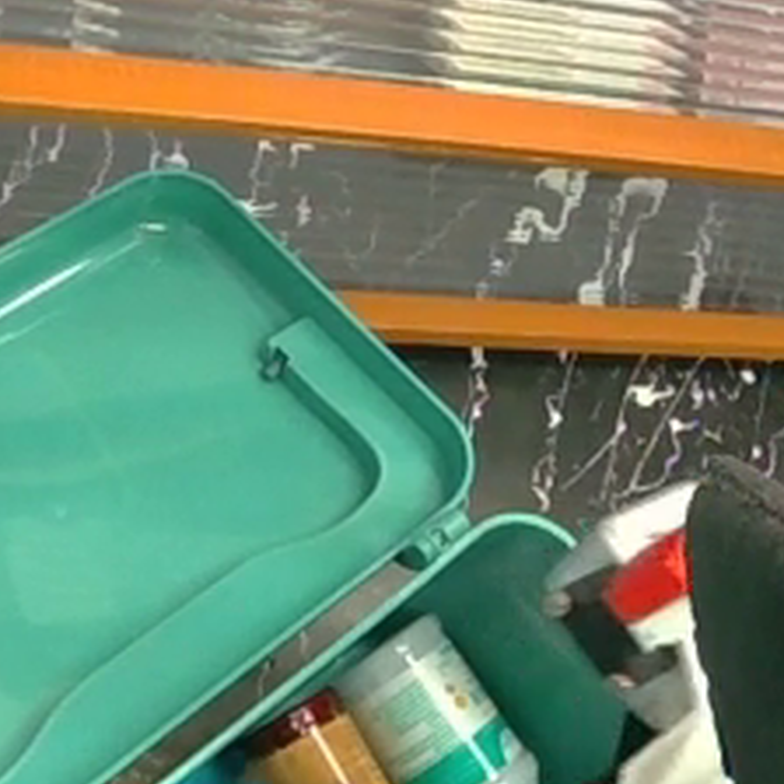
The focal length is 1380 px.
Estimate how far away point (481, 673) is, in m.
0.477
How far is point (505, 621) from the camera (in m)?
0.451
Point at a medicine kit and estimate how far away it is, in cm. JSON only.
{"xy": [190, 446], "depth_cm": 42.8}
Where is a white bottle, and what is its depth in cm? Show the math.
Pixel: (414, 698)
Opposite edges: (393, 776), (493, 705)
Apparent size = √((493 − 393)² + (776 − 705)²) = 123 px
Actual size ≈ 4.0 cm
Depth = focal length × actual size ÷ apparent size = 1380 × 4.0 ÷ 123 = 44.9 cm
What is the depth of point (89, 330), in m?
0.444
